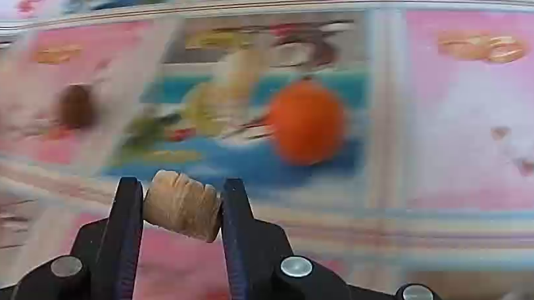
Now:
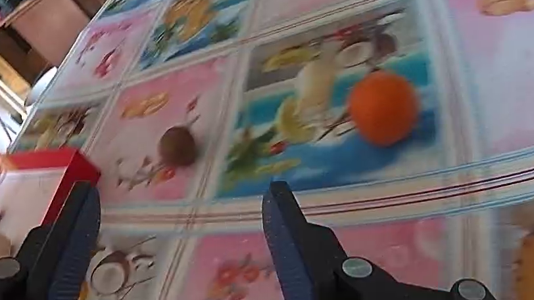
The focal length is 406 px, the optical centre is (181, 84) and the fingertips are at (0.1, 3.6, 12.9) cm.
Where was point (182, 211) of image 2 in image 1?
[65, 178]
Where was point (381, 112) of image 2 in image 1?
[304, 127]
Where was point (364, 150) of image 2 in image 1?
[274, 162]
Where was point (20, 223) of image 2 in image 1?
out of view
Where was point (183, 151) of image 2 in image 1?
[81, 113]
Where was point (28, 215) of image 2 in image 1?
out of view
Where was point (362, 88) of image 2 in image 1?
[289, 95]
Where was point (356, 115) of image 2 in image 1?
[275, 122]
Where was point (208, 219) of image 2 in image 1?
[90, 195]
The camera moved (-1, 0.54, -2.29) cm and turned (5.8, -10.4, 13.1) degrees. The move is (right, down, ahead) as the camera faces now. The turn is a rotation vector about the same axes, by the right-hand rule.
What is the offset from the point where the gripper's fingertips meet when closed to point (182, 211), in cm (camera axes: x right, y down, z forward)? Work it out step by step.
Match in image 1: (65, 178)
Lens distortion: small
Without the rotation = (65, 178) rotated by (-5.8, 10.4, -13.1) degrees = (167, 235)
Disparity in y = 235 - 211 = 24 px
Pixels from centre = 235 - 84 = 151 px
Depth = (focal length · move down - pixels from centre · move ahead) / disparity = (406 · 0.54 - 151 · (-2.29)) / 24 = (219.24 - (-345.79)) / 24 = 565.03 / 24 = 23.5 cm
Right of the camera ≈ 0.1 cm
Down from the camera ≈ 7.6 cm
Offset = (right, down, depth) - fingertips = (0.1, 7.6, 23.5) - (0.1, 3.6, 12.9) = (0.0, 4.0, 10.6) cm
Would closing now pinch that exact spot? no
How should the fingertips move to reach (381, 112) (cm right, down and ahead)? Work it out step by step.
Match in image 1: (304, 127)
Lens distortion: too large to triangulate
Depth ≈ 15.8 cm
Right of the camera ≈ 8.5 cm
Down from the camera ≈ 1.2 cm
Offset = (right, down, depth) - fingertips = (8.5, 1.2, 15.8) - (0.1, 3.6, 12.9) = (8.4, -2.4, 2.9) cm
Would closing now pinch that exact spot? no
